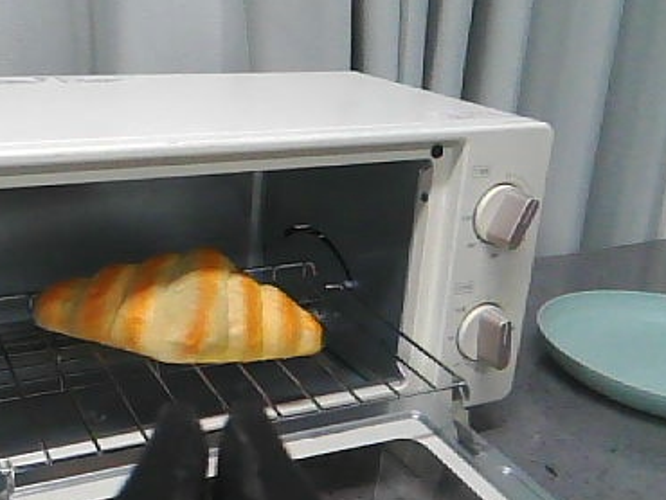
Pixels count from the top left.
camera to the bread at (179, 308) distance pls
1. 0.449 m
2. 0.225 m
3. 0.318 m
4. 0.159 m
1
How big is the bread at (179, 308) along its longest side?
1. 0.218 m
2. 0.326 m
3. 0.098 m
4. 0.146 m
4
